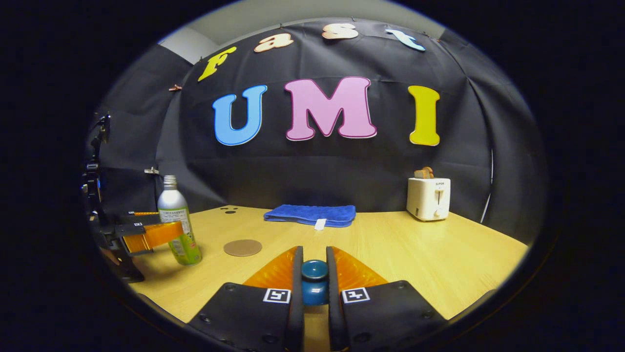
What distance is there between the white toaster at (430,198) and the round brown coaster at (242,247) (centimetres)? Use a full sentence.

distance from the white toaster at (430,198) to the round brown coaster at (242,247) is roughly 62.2 centimeters

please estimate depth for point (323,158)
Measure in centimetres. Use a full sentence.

From where the picture was taken, point (323,158) is about 67.8 centimeters away.

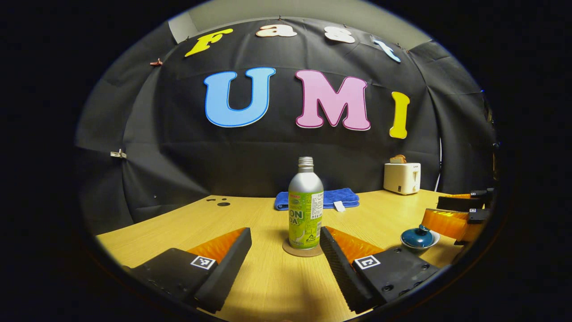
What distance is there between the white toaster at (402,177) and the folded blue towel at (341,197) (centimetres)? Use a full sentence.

distance from the white toaster at (402,177) to the folded blue towel at (341,197) is roughly 32.4 centimeters

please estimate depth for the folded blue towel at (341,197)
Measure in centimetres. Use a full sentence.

From where the picture was taken, the folded blue towel at (341,197) is about 48.1 centimeters away.

